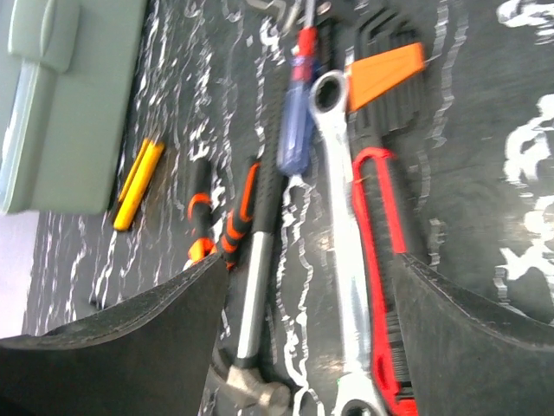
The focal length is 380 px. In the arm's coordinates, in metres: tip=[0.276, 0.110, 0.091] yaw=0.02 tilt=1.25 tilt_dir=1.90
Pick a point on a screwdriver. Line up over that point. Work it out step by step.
Screwdriver: pixel (293, 156)
Spot straight below the gripper: (379, 267)
Gap right in the image ≈ -0.065 m
Gap up in the image ≈ 0.082 m
Image right, in the arm's axes = (cos(yaw), sin(yaw)) = (cos(0.02), sin(0.02)) = (1.000, 0.020)
Image up, in the arm's axes = (-sin(yaw), cos(yaw)) = (-0.020, 1.000)
Move = gap right × image right + gap up × image up = -0.065 × (1.000, 0.020) + 0.082 × (-0.020, 1.000) = (-0.067, 0.081) m
Goal = tip + move = (0.276, 0.110) + (-0.067, 0.081) = (0.209, 0.191) m
Length of the move = √((-0.067)² + 0.081²) = 0.105 m
Lined up to begin with (within 0.02 m)? 0.105 ≥ 0.02, so no
